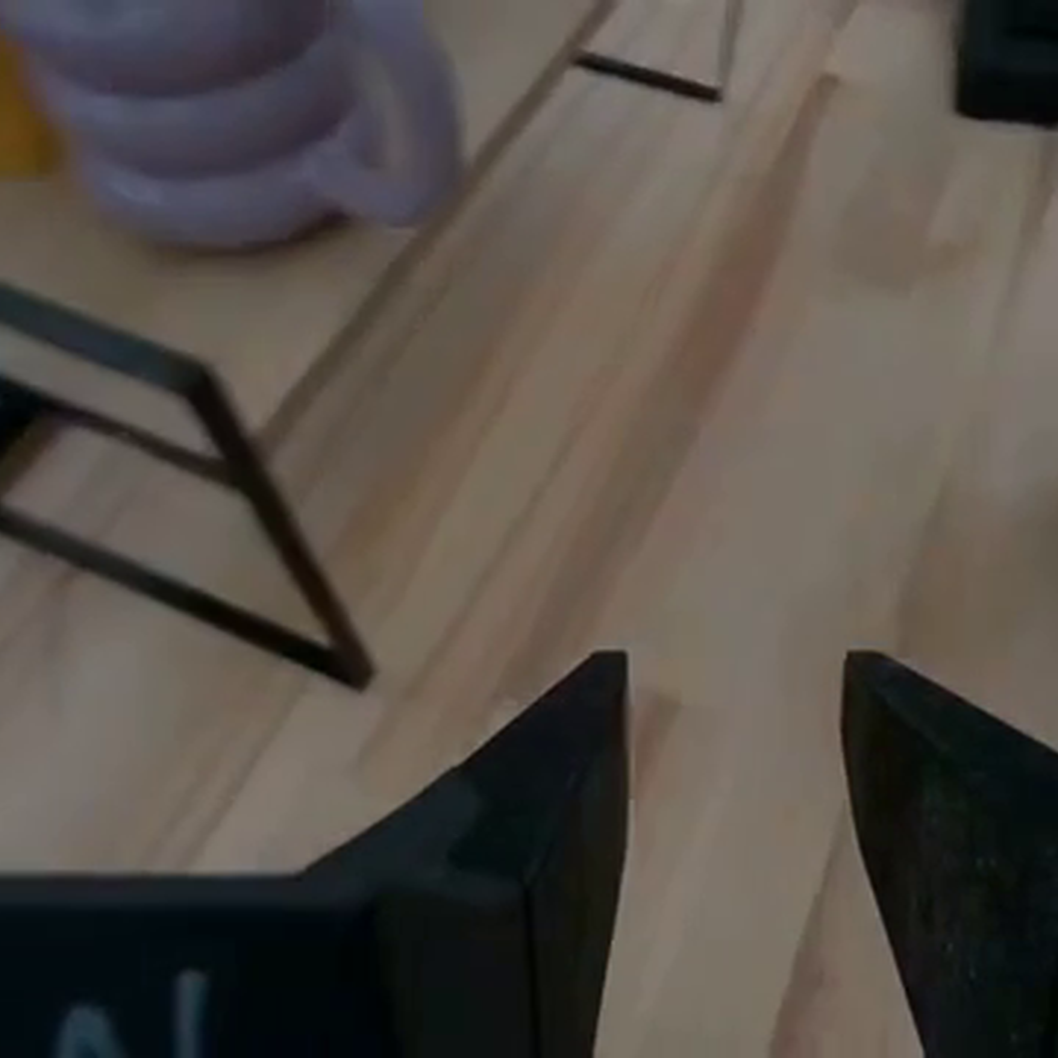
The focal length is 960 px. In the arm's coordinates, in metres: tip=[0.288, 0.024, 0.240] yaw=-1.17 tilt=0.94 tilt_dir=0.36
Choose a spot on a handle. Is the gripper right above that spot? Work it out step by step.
Handle: pixel (386, 192)
Where the gripper would land: (657, 1009)
Gap right in the image ≈ -0.081 m
Gap up in the image ≈ 0.172 m
Image right, in the arm's axes = (cos(yaw), sin(yaw)) = (cos(-1.17), sin(-1.17)) = (0.390, -0.921)
Image up, in the arm's axes = (-sin(yaw), cos(yaw)) = (0.921, 0.390)
Move = gap right · image right + gap up · image up = -0.081 · (0.390, -0.921) + 0.172 · (0.921, 0.390) = (0.127, 0.142) m
New position = tip + move = (0.288, 0.024) + (0.127, 0.142) = (0.415, 0.166) m
Length of the move = √(0.127² + 0.142²) = 0.191 m
Lined up (within 0.02 m)? 0.191 ≥ 0.02, so no
